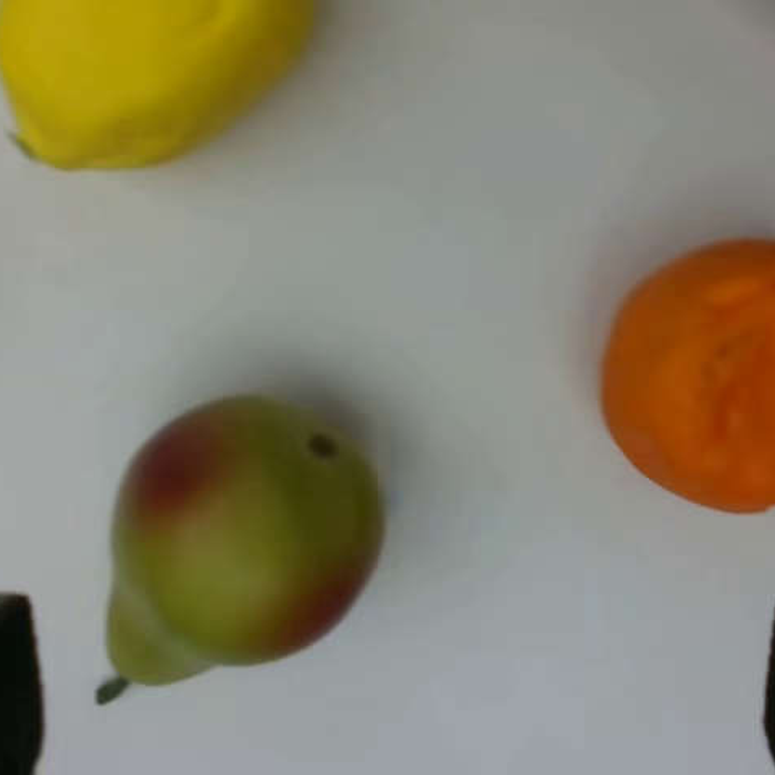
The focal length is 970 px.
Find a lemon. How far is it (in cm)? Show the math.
Location: (113, 81)
Edges: (5, 84), (273, 84)
Span in pixels = 273 - 5 = 268 px
Real span ≈ 6.3 cm
Depth = focal length × real span / span in pixels = 970 × 6.3 / 268 = 22.8 cm
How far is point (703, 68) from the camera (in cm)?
28.1
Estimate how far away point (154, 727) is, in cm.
31.2
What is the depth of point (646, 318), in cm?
25.1
